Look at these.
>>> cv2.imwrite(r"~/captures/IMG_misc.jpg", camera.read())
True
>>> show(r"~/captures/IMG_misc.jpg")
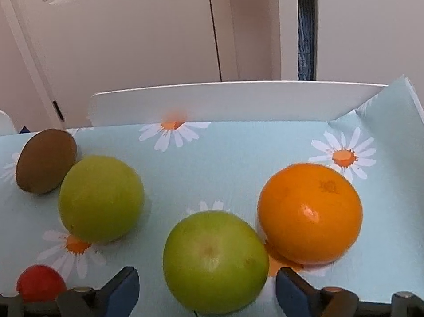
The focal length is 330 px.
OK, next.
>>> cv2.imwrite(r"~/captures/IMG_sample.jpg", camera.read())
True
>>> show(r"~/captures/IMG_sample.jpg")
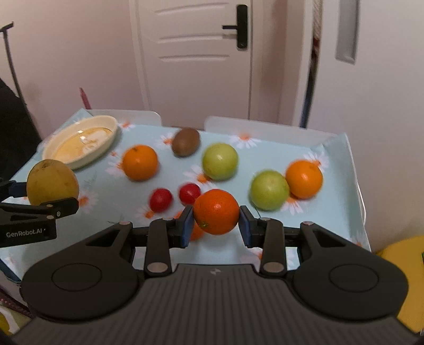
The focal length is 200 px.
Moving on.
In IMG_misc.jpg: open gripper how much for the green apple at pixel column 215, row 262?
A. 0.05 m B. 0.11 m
A.
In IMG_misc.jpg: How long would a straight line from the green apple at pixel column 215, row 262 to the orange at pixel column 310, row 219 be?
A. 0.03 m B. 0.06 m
B.
